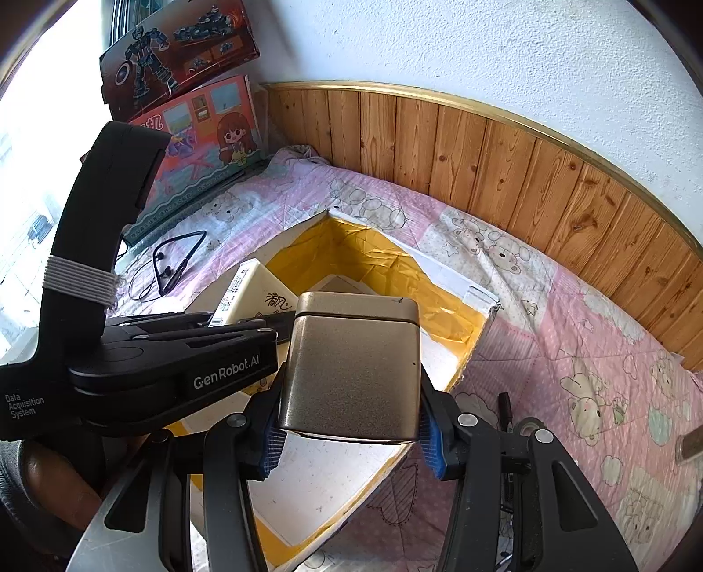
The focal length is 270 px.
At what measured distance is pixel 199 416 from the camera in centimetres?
27.0

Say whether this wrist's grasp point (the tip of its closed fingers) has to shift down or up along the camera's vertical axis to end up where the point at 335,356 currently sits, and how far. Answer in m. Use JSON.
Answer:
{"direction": "up", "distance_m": 0.018}

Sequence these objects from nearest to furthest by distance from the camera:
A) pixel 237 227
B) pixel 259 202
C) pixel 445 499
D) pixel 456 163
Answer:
1. pixel 445 499
2. pixel 456 163
3. pixel 237 227
4. pixel 259 202

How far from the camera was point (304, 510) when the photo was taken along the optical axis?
212mm

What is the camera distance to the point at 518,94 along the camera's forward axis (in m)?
0.275

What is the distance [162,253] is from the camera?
45.9 cm

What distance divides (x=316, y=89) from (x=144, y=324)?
2.096ft

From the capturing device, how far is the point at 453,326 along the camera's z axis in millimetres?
284

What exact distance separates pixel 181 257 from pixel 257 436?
1.668 feet

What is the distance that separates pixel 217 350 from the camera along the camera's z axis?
0.079m

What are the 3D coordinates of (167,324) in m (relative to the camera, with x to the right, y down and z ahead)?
(-0.101, 0.014, 0.124)

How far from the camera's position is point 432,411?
0.078 metres

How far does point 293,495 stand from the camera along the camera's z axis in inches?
8.73

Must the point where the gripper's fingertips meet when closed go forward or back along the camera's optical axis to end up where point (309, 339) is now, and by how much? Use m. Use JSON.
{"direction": "back", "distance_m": 0.042}

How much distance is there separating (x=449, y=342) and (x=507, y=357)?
93 millimetres

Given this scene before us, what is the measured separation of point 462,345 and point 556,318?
20.3 centimetres

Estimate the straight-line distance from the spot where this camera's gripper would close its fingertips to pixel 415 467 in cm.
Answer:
18.9

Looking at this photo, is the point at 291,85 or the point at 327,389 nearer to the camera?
the point at 327,389

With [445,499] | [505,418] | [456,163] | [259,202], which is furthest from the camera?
[259,202]

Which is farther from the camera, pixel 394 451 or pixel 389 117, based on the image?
pixel 389 117

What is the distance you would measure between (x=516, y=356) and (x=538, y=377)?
0.146ft

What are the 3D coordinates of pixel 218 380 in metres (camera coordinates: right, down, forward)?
(-0.044, 0.027, 0.079)

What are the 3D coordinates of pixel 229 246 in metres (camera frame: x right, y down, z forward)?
(-0.225, -0.096, 0.458)

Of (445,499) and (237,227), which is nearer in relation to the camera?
(445,499)

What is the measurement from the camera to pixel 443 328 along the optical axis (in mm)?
300

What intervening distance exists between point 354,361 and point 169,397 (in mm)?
58

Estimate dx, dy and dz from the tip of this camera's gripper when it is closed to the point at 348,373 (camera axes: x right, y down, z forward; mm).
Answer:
(-2, -13, -47)
